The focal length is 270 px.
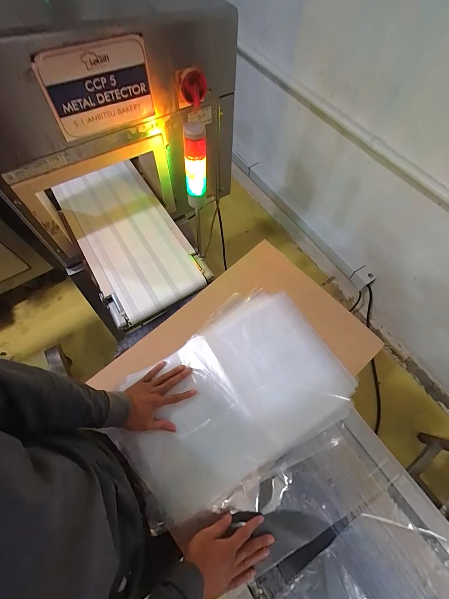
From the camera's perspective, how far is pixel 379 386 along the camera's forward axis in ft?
4.332

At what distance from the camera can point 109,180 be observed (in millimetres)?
895

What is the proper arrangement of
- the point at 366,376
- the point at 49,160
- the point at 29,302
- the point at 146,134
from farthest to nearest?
the point at 29,302, the point at 366,376, the point at 146,134, the point at 49,160

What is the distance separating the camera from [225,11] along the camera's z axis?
0.467 metres

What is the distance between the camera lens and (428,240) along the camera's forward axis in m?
1.031

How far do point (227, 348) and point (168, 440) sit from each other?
23.1 cm

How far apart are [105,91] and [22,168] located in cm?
23.4

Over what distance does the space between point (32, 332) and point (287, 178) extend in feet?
5.472

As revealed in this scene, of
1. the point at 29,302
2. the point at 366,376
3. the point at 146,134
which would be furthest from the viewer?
the point at 29,302

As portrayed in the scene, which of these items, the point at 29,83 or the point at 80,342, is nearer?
the point at 29,83

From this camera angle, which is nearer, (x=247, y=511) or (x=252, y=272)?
(x=247, y=511)

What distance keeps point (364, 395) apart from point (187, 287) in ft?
3.331

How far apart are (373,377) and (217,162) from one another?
3.926 feet

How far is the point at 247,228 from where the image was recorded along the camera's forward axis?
5.656 ft

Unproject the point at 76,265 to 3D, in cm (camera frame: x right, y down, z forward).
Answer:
(-45.8, -10.6, 85.0)

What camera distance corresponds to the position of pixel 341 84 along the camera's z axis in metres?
1.068

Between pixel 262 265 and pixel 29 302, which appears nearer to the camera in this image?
pixel 262 265

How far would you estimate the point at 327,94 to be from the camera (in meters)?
1.109

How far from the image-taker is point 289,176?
65.77 inches

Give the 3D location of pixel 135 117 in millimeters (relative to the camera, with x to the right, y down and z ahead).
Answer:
(-212, -430, 652)

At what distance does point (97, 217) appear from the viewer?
0.876 m

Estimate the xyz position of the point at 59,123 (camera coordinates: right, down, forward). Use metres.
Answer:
(-0.339, -0.361, 0.563)

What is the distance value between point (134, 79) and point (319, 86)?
2.796 feet
